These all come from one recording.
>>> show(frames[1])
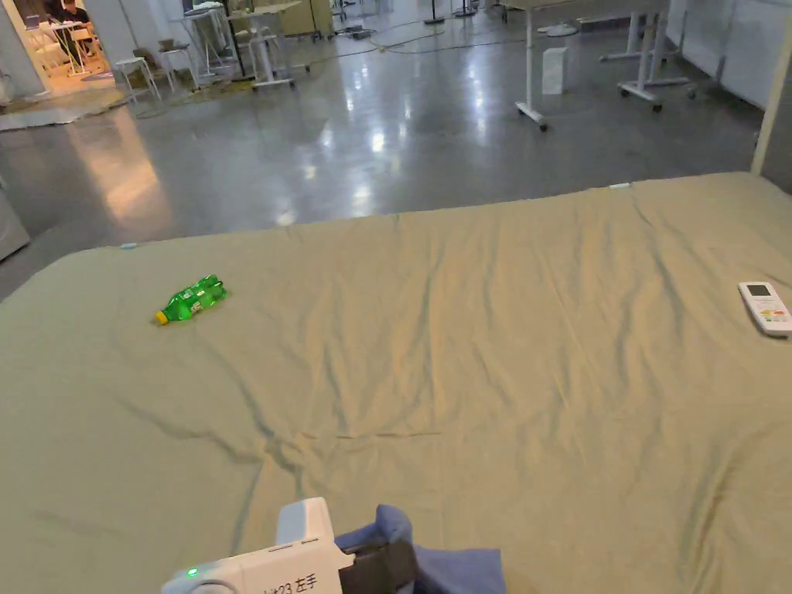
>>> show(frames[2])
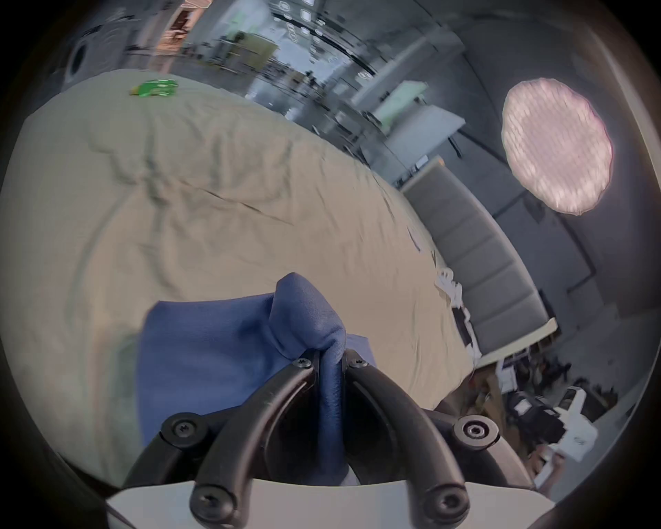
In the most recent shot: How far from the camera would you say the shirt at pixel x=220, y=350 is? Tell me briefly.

That's 14.6 cm.

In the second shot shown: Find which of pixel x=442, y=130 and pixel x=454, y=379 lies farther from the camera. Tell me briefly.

pixel x=442, y=130

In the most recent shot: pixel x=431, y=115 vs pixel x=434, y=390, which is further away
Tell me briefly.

Probably pixel x=431, y=115.

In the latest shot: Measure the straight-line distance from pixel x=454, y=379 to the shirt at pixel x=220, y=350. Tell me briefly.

~55.2 cm

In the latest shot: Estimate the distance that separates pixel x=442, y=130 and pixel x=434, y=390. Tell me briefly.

Close to 321.7 cm.

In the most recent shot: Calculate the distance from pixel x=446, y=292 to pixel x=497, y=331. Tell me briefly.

They're about 34.2 cm apart.

